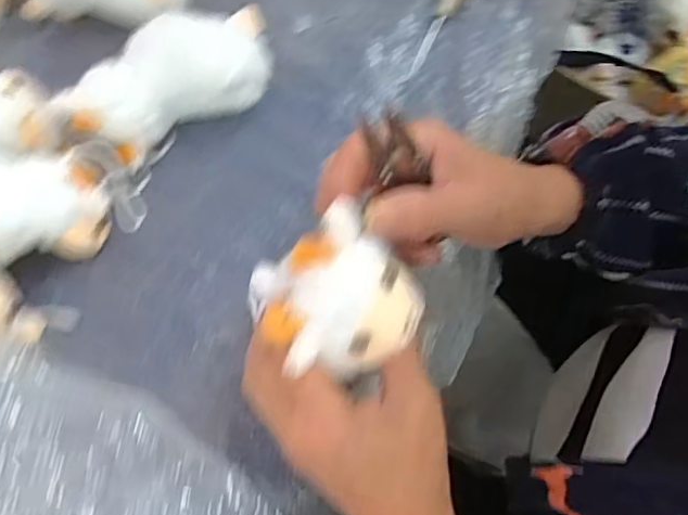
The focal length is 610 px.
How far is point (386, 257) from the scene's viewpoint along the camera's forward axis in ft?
0.869

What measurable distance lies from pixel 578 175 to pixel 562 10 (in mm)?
567

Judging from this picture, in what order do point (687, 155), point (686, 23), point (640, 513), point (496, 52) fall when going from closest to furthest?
point (640, 513)
point (687, 155)
point (496, 52)
point (686, 23)

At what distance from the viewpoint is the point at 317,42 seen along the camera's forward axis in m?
0.455

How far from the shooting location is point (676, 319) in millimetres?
290

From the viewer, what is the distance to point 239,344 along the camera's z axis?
0.373 m

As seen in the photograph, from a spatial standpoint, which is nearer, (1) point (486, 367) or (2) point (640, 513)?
(2) point (640, 513)

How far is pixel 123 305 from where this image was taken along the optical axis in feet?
1.283

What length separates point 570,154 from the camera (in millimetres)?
327

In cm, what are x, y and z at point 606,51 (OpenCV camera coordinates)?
(34.3, -27.0, 78.7)

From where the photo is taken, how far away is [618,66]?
2.517ft

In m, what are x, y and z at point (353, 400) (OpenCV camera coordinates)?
(0.004, 0.063, 0.266)

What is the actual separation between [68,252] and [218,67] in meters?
0.152

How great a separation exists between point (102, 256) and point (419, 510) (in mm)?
258

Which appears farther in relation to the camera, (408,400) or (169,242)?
(169,242)

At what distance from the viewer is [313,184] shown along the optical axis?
41.1 centimetres

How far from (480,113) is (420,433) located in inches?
9.60

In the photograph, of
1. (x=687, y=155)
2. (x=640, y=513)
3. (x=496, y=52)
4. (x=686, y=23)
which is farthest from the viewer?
(x=686, y=23)

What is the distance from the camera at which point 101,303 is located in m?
0.392

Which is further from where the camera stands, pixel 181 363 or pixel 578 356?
pixel 578 356

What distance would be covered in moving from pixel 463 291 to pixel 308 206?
0.116 m

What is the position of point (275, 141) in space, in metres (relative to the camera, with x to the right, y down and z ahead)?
(-0.047, -0.080, 0.429)

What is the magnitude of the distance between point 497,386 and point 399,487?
0.630 meters
